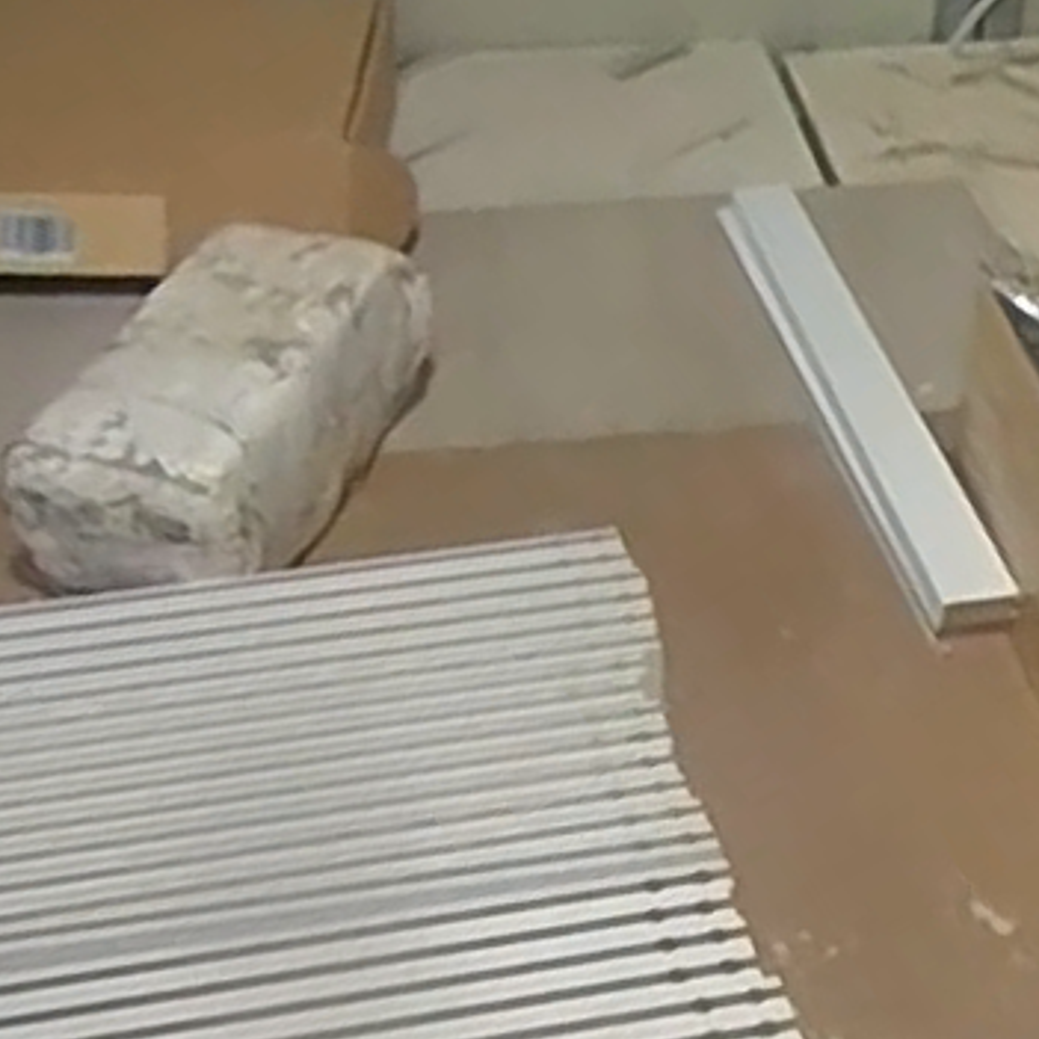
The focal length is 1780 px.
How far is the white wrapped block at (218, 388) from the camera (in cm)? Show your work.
Endpoints: (383, 245), (58, 591)
Physical size ≈ 25.4 cm
Apparent size = √((383 − 58)² + (591 − 245)²) = 475 px
Distance from the camera = focal length × physical size / apparent size = 1780 × 25.4 / 475 = 95.2 cm
